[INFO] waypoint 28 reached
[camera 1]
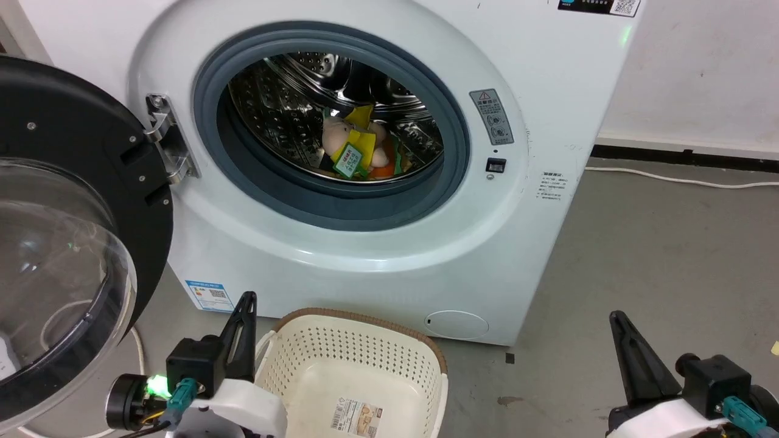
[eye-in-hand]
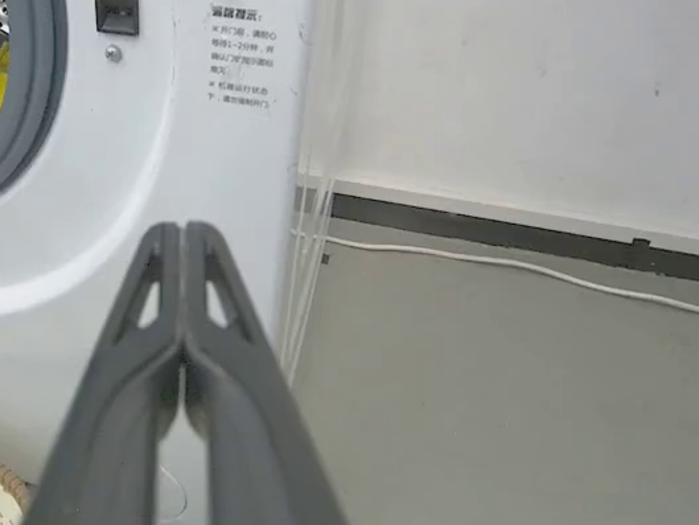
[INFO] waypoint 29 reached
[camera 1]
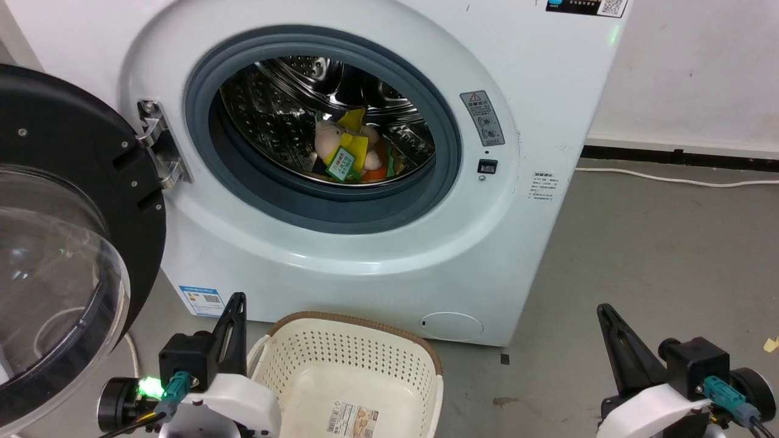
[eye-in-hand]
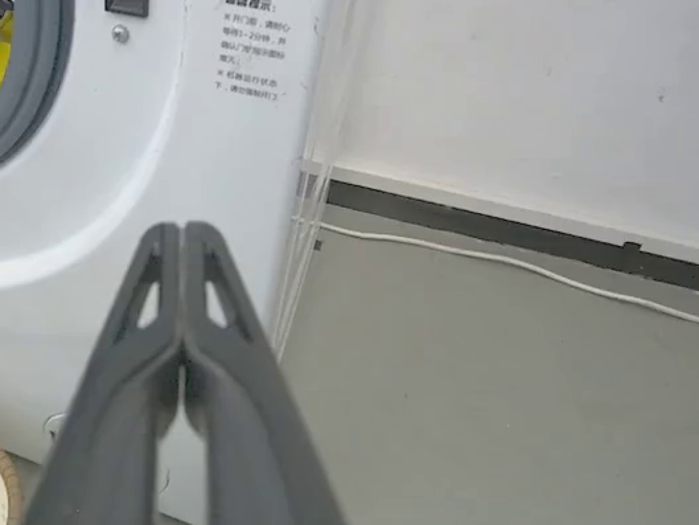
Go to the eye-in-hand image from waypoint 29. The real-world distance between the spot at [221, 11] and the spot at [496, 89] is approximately 62.3cm.
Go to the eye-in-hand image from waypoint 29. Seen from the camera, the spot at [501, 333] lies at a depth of 86.0cm.
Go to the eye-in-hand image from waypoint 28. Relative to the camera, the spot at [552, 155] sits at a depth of 88.7cm.
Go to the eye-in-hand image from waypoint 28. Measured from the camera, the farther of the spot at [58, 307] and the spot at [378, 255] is the spot at [378, 255].
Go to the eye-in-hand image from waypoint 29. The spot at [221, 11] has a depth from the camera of 26.9cm.
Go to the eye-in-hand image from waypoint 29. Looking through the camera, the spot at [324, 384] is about 75.0cm away.
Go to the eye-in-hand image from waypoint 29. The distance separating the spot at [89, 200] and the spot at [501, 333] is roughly 60.1cm.
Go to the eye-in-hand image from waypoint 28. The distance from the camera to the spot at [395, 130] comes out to 88.8cm.
